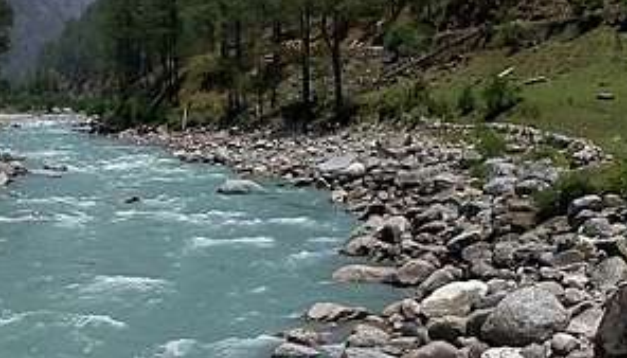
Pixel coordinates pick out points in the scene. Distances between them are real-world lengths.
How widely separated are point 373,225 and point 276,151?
1144 inches

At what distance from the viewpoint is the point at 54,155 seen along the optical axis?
73113mm

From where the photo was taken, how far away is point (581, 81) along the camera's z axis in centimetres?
5853

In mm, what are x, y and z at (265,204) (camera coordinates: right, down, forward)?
(-1770, 942, 44179)

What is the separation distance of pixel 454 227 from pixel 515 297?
11.7 m

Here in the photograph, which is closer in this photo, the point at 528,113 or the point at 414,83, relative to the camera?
the point at 528,113

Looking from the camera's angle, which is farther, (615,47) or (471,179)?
(615,47)

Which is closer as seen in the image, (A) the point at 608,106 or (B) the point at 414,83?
(A) the point at 608,106

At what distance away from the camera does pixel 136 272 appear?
100.0 ft

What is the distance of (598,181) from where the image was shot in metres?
30.0

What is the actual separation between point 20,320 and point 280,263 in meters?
8.41

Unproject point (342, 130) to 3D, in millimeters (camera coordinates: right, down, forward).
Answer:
(1530, -2696, 67862)

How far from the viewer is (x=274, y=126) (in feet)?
249

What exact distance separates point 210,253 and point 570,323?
49.4ft

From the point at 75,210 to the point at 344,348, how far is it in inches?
948

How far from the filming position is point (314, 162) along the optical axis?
182 feet

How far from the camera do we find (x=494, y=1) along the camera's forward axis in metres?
81.7

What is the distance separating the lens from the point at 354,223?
126 feet

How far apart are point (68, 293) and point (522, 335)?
12.3m

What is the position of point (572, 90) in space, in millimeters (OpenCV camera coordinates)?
(11539, -3920, 56238)

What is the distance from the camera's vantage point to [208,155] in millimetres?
65607

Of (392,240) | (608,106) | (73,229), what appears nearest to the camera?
(392,240)

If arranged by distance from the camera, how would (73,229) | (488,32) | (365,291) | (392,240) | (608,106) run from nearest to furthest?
(365,291) → (392,240) → (73,229) → (608,106) → (488,32)
